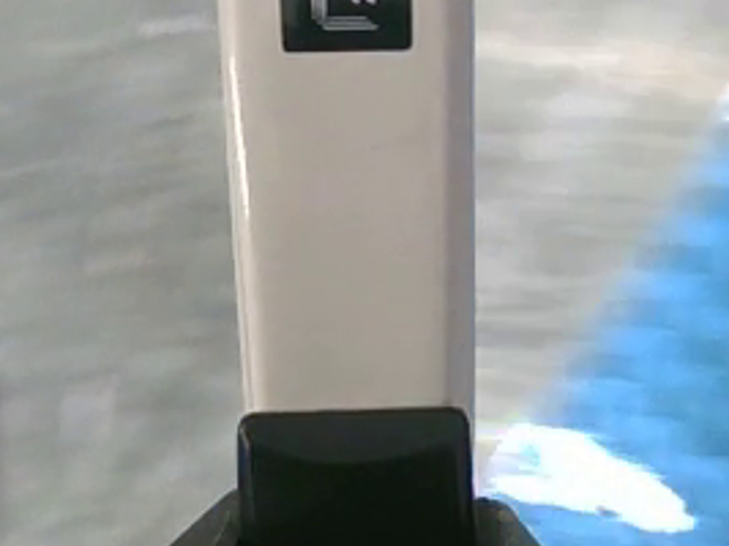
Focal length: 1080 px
**Question:** Which is further off, the spot at (170, 230) or the spot at (525, 146)? Use a full sentence.
**Answer:** Of the spot at (170, 230) and the spot at (525, 146), the one farther from the camera is the spot at (170, 230).

**Question:** the spot at (293, 468) or the spot at (206, 121) nearer to camera
Use a full sentence.
**Answer:** Checking the spot at (293, 468) against the spot at (206, 121), the one with less depth is the spot at (293, 468).

**Question:** i need the depth for the spot at (277, 236)
A rough figure will do. Use a full sentence.
**Answer:** The depth at the spot at (277, 236) is 0.11 m.

**Question:** Need depth of the spot at (260, 34) from the camera. A rough figure will do. Use a full sentence.
**Answer:** Looking through the camera, the spot at (260, 34) is about 0.11 m away.

**Question:** Checking: how far is the spot at (525, 85) from my camera right now? A rough figure will do. Use a full sentence.
**Answer:** Relative to the camera, the spot at (525, 85) sits at a depth of 0.31 m.

**Question:** What is the Euclidean distance between the spot at (525, 85) and the spot at (170, 230)? A rough figure will do. Reply in plain English.
**Answer:** Straight-line distance, the spot at (525, 85) to the spot at (170, 230): 0.14 m.

**Question:** Distance from the spot at (277, 236) to the spot at (260, 34)? A rough figure will do. Use a full sentence.
**Answer:** The spot at (277, 236) lies at a distance from the spot at (260, 34) of about 0.02 m.

